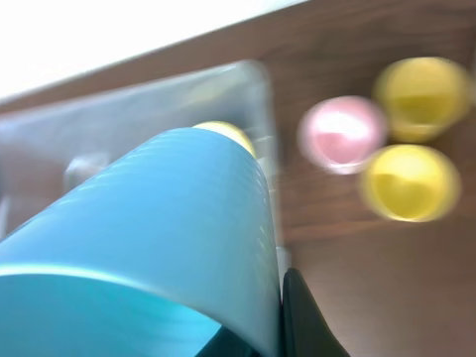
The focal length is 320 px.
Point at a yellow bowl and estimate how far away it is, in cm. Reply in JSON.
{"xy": [411, 182], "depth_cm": 32.5}
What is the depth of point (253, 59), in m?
0.481
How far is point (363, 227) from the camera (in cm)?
38.6
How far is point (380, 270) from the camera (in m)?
0.371
